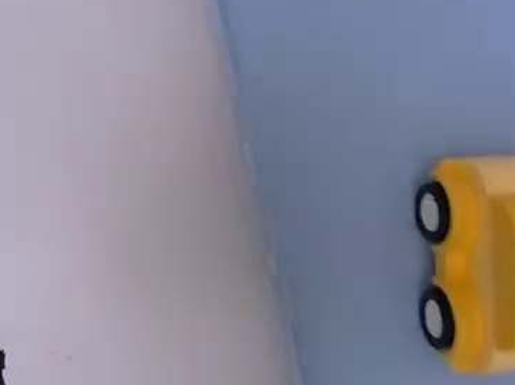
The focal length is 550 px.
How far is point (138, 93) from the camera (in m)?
0.245
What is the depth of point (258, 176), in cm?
25.1
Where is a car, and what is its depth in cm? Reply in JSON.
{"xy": [511, 263], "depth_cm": 21.4}
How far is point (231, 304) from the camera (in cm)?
24.9
